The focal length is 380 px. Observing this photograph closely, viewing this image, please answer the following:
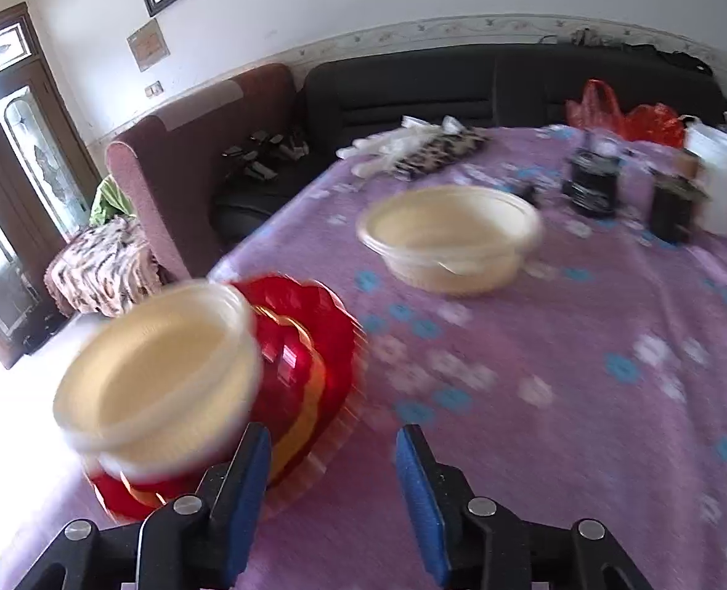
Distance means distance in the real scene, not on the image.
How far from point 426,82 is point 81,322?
2428 mm

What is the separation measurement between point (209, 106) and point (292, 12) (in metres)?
0.735

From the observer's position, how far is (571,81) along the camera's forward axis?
104.8 centimetres

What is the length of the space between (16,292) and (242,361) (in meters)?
3.123

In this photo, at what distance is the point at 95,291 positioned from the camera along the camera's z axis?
5.504 feet

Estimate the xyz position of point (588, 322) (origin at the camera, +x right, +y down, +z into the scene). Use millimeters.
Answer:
(167, 16, 244)

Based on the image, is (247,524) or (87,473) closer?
(247,524)

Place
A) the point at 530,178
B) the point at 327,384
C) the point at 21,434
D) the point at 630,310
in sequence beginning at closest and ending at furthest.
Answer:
1. the point at 327,384
2. the point at 630,310
3. the point at 530,178
4. the point at 21,434

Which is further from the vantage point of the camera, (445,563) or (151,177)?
(151,177)

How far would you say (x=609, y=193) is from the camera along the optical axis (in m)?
0.326

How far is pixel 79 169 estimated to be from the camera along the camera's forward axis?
236.6cm

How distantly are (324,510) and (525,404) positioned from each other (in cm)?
13.4

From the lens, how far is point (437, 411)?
221 mm

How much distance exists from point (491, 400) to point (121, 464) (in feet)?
0.728

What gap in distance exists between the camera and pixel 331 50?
152.6 cm

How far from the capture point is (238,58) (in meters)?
1.684

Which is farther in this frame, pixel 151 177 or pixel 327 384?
pixel 151 177

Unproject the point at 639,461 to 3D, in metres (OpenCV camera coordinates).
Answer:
(0.161, 0.088, 0.158)

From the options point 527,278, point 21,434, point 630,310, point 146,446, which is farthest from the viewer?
point 21,434

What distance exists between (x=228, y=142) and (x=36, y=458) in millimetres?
1718

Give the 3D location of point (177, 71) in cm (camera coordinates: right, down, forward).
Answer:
(-108.6, -141.3, 182.0)

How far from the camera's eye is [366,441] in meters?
0.215

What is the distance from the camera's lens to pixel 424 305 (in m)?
0.295
